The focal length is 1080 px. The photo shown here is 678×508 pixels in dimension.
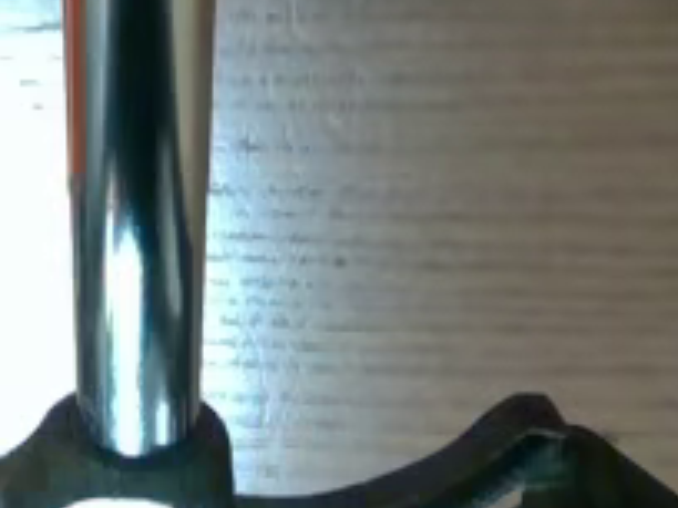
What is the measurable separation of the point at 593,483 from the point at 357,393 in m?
0.084

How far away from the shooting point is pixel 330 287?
0.162 m

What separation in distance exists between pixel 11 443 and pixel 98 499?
0.104 metres

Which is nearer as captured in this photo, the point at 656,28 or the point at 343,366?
the point at 656,28

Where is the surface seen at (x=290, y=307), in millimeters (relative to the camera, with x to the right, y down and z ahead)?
(-8, 8, 163)

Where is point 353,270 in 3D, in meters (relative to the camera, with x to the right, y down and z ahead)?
(0.002, 0.002, 0.160)

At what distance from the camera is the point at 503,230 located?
15.8cm

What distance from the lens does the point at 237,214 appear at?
0.507ft

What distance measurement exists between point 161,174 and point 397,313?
0.096 m

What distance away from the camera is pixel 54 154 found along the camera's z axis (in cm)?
14.8

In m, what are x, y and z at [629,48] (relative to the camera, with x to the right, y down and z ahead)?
(0.037, -0.027, 0.144)

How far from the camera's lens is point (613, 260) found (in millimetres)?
161

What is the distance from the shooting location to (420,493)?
0.090 metres

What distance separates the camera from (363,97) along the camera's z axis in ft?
0.479

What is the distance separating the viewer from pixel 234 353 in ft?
0.549

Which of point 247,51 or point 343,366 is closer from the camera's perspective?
point 247,51

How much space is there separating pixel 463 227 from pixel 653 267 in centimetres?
2.7

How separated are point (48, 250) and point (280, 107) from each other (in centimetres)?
4.1

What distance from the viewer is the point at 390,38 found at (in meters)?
0.142

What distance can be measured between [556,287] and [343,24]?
0.166ft
